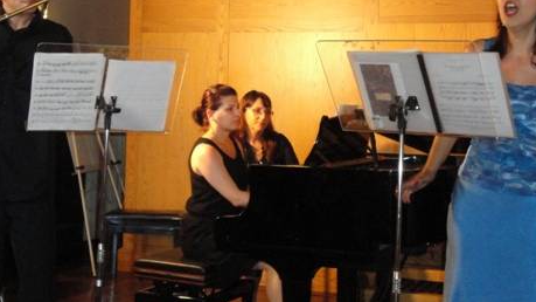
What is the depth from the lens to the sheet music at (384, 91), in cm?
309.4
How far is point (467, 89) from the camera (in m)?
2.87
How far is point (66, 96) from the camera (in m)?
3.19
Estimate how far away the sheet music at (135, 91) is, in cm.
336.9
